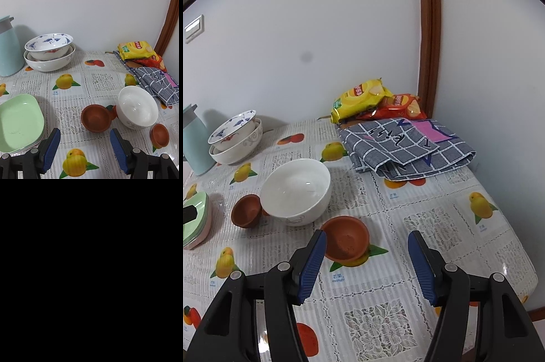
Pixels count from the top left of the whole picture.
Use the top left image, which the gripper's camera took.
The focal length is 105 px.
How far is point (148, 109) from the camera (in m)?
0.254
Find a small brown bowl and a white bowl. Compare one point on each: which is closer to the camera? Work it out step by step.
Small brown bowl: pixel (95, 118), depth ≈ 25.3 cm
White bowl: pixel (136, 109), depth ≈ 28.4 cm
Depths: 25.3 < 28.4
Closer: small brown bowl
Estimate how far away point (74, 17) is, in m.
0.329
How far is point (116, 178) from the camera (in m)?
0.181
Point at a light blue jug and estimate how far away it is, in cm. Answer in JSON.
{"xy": [3, 47], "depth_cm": 23.3}
